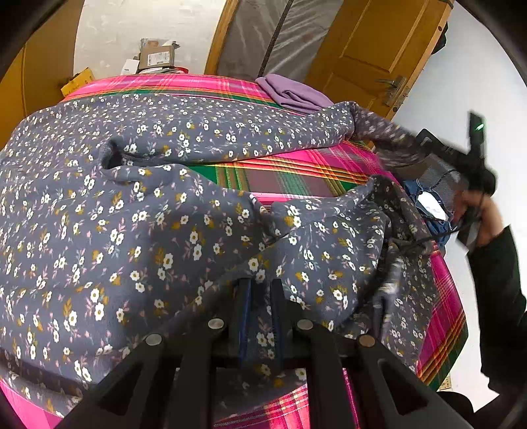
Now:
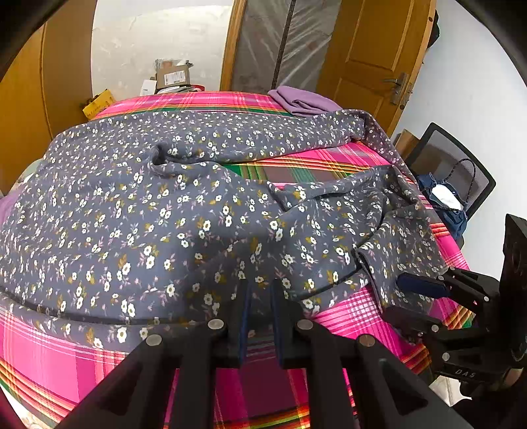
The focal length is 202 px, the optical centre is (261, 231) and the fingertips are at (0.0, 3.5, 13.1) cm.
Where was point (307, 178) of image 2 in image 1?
[296, 186]
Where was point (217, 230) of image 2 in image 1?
[182, 267]
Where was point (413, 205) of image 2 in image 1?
[412, 226]
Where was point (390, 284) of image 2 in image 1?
[387, 326]
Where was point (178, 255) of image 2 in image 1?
[133, 303]
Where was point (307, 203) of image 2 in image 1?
[301, 231]
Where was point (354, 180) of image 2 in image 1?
[357, 197]
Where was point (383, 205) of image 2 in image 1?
[385, 229]
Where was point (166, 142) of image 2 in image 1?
[123, 136]
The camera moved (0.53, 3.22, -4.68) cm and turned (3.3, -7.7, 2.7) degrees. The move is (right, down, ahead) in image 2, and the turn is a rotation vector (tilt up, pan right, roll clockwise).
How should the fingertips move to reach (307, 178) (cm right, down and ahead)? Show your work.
Match in image 1: (296, 186)
Lens distortion: too large to triangulate
Depth by eye ≈ 25.9 cm
Right of the camera ≈ 6.1 cm
Down from the camera ≈ -7.1 cm
Offset = (right, down, depth) − fingertips = (6.1, -7.1, 25.9) − (0.0, 3.5, 13.1) = (6.1, -10.6, 12.8) cm
Would the fingertips close on that exact spot? no
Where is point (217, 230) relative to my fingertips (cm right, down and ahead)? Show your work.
Match in image 1: (182, 267)
Lens distortion: small
Without the rotation = (182, 267) rotated by (-3.3, 7.7, -2.7) degrees = (213, 280)
Shift in y = 280 − 230 = 50 px
Pixels from centre = 280 − 231 = 49 px
Depth = (focal length × move down − pixels from centre × move ahead) / shift = (202 × 3.22 − 49 × (-4.68)) / 50 = (650.44 − (-229.32)) / 50 = 879.76 / 50 = 17.6 cm
Right of the camera = (x − centre x) × depth / focal length = (217 − 261) × 17.6 / 202 = -3.8 cm
Down from the camera = (y − centre y) × depth / focal length = (230 − 231) × 17.6 / 202 = -0.1 cm
Offset = (right, down, depth) − fingertips = (-3.8, -0.1, 17.6) − (0.0, 3.5, 13.1) = (-3.8, -3.6, 4.5) cm
Would the fingertips close on that exact spot? no
